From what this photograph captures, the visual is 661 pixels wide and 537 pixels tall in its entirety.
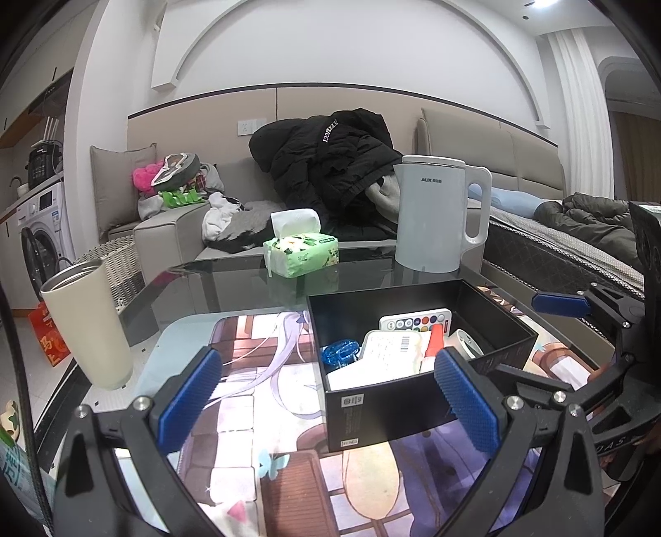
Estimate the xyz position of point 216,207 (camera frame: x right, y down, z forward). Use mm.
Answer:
(-542, -323, 1108)

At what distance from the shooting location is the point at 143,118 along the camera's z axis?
1.088 meters

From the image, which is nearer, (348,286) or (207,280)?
(348,286)

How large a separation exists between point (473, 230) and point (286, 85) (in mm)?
1315

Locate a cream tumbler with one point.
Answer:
(88, 324)

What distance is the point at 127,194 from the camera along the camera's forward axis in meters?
0.984

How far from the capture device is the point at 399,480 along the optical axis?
12.8cm

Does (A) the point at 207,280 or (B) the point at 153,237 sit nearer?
(A) the point at 207,280

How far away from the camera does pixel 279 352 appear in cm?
26.8

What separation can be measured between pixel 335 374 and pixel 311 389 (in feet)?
0.193

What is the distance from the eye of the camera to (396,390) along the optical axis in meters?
0.135

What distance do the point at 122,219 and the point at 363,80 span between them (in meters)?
1.665

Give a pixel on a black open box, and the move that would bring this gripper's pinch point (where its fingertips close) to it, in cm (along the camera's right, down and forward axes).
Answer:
(387,409), offset (3.7, 5.0, 1.0)

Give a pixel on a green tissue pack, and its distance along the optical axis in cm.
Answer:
(302,254), 44.2 cm

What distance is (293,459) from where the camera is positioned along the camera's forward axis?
14.9cm

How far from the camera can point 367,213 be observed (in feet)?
3.290

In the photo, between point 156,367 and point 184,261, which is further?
point 184,261

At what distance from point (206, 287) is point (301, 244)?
196 mm

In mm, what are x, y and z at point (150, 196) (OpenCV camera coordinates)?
(-912, -401, 1014)

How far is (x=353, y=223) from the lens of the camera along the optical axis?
102.5cm

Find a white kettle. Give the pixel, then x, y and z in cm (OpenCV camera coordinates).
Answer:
(433,215), at (19.7, -11.3, 44.3)
